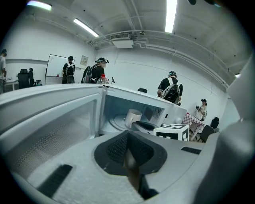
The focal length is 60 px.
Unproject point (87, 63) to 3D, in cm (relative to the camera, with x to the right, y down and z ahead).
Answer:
(-243.4, -226.1, 289.0)

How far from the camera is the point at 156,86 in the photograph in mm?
2333

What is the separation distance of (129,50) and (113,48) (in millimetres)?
978

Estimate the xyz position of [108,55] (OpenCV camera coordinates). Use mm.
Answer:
(-1047, -2529, 2808)

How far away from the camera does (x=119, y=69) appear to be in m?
2.733

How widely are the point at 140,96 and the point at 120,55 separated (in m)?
3.361

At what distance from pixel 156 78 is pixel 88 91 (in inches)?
104.66

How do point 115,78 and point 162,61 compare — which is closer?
point 162,61

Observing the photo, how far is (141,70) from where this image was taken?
2.417 m

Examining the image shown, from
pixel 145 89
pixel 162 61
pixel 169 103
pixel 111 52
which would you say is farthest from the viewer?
pixel 111 52

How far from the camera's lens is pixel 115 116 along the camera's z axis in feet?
1.375

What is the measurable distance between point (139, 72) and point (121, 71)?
2.792 feet

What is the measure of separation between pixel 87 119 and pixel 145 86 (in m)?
2.566

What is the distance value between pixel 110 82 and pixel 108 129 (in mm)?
3028

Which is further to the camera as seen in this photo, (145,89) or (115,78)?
(115,78)

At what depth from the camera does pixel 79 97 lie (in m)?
0.096

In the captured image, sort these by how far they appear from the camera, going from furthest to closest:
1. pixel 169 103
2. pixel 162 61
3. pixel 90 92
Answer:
pixel 162 61
pixel 169 103
pixel 90 92

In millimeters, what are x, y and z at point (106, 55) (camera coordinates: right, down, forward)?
(-1182, -2605, 2839)

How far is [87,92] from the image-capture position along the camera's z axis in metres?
0.116

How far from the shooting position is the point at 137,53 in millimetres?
2354

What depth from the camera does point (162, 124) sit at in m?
0.285

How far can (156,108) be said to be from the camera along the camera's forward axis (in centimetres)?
32.5

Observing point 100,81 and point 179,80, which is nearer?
point 100,81
